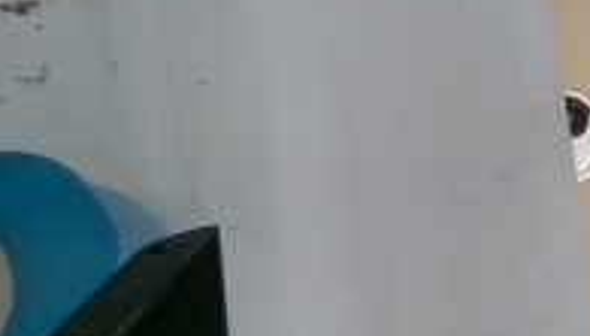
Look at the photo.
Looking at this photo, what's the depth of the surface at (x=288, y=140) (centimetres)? Roughly 32.8 cm.
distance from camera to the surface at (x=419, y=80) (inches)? Roughly 13.4 in.
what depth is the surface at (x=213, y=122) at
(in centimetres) Roughly 32.6 cm.
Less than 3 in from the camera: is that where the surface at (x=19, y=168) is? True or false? False.
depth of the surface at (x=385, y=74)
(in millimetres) Roughly 338 mm.
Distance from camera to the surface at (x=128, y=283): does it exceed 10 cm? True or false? False.
